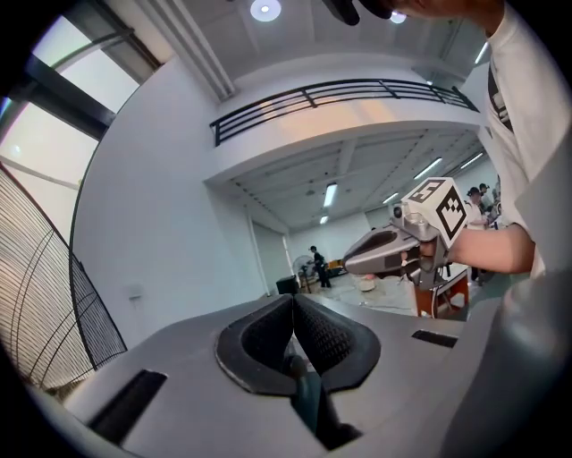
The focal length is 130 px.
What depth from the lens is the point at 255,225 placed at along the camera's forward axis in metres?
3.241

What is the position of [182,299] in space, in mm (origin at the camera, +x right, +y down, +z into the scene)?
(-833, 550, 820)

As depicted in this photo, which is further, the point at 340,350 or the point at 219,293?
the point at 219,293

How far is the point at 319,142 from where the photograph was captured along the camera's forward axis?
143.8cm

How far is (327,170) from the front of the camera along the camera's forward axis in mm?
2504

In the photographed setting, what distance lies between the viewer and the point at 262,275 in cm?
234.5

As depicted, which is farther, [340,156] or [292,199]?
[292,199]

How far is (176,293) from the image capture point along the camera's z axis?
2.578 ft

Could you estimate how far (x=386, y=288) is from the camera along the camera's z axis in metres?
2.774

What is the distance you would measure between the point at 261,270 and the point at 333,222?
409.6 centimetres

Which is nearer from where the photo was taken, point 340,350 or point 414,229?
point 340,350

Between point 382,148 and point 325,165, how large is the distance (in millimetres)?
1150

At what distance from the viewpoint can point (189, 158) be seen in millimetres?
1273

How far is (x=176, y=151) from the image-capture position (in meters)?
1.081

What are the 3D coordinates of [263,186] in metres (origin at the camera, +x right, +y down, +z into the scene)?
(-0.523, -0.825, 2.551)

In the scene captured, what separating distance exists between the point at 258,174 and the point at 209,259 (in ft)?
5.137

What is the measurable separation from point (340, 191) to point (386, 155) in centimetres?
157.5

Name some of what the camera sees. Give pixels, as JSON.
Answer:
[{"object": "person", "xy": [318, 265]}]
